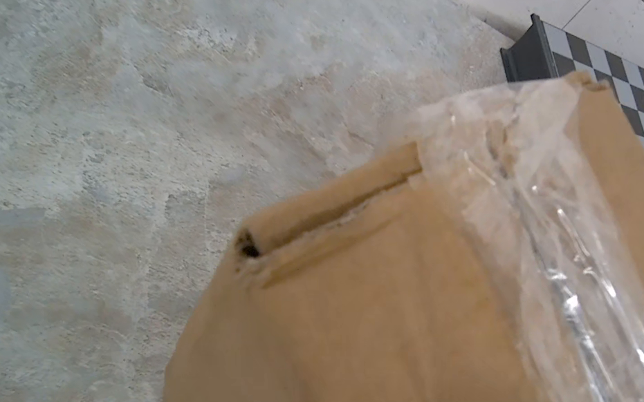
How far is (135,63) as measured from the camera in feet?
0.891

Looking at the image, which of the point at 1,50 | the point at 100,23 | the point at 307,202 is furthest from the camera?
the point at 100,23

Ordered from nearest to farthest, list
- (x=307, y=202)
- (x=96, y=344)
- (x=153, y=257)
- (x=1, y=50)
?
(x=307, y=202)
(x=96, y=344)
(x=153, y=257)
(x=1, y=50)

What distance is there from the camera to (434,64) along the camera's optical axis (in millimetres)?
380

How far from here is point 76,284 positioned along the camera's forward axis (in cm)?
20.9

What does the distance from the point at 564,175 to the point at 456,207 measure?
3.7 cm

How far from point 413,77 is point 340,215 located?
293mm

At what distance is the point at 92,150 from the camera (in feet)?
0.789

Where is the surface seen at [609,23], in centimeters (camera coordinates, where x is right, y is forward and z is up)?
(27.8, 45.8, 15.6)

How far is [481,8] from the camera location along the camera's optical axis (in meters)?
0.462

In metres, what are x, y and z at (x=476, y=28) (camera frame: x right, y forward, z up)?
(0.137, 0.426, 0.135)

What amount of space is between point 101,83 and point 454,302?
0.226 meters

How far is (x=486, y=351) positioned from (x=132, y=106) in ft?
0.737

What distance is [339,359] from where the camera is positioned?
0.077 m

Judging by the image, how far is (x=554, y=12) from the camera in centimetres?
45.9

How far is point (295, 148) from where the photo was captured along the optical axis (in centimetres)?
28.8

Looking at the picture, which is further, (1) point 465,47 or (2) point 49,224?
(1) point 465,47

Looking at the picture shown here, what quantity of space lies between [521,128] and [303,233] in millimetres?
63

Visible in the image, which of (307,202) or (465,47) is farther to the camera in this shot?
(465,47)

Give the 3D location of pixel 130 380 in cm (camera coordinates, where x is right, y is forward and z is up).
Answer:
(-8.0, 19.7, -7.2)

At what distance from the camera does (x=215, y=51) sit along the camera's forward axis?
0.973ft

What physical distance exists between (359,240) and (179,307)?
0.512ft

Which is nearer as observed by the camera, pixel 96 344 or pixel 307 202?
pixel 307 202
